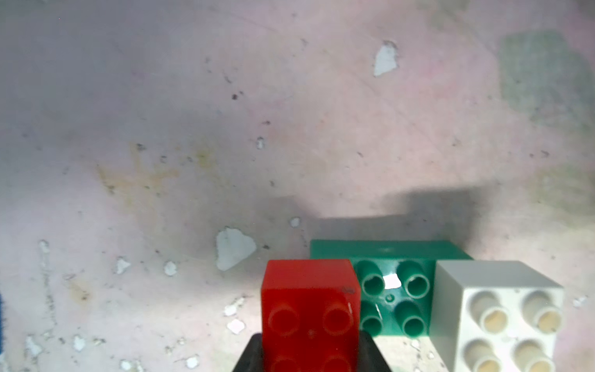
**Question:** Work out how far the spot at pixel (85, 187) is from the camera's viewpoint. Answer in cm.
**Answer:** 12.0 centimetres

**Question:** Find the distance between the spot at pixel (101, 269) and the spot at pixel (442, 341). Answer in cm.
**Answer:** 14.6 centimetres

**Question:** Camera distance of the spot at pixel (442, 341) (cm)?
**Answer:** 8.7 centimetres

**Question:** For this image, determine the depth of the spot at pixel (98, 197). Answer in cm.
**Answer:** 12.1 centimetres

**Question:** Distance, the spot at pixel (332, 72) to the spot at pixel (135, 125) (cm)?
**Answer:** 8.4 centimetres

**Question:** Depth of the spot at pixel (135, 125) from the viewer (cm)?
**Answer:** 11.4 centimetres

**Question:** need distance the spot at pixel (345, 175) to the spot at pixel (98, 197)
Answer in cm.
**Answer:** 10.9 centimetres

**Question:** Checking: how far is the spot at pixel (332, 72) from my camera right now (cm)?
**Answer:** 10.4 centimetres

